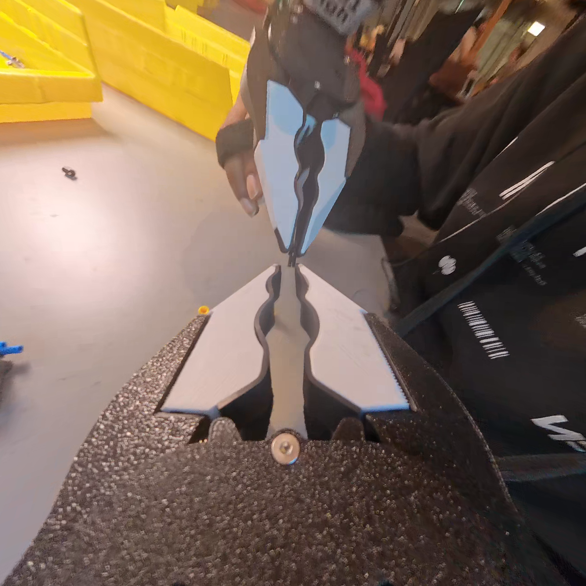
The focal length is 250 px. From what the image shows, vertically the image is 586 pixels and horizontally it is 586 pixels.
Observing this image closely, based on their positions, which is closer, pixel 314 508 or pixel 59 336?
pixel 314 508

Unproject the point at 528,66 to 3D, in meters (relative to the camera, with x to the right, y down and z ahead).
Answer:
(0.225, -0.216, 0.235)

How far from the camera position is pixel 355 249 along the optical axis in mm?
332

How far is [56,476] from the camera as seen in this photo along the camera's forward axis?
123 mm

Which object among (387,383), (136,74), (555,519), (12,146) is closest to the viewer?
(387,383)

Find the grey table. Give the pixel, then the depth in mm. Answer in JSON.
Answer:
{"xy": [95, 253], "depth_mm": 207}

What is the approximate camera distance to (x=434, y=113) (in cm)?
265.7

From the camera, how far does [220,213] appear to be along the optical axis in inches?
11.44

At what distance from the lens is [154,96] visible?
1.240ft

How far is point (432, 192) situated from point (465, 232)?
150 mm

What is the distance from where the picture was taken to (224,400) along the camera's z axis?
65mm

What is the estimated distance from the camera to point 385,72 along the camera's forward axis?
365.7 cm

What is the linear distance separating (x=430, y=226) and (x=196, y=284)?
1.154 ft

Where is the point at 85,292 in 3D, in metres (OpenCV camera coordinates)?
(-0.156, 0.000, 0.184)

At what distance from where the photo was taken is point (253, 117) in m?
0.14

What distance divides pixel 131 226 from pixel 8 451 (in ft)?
0.60

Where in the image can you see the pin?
[291, 262]

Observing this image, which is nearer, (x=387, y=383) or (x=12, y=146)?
(x=387, y=383)
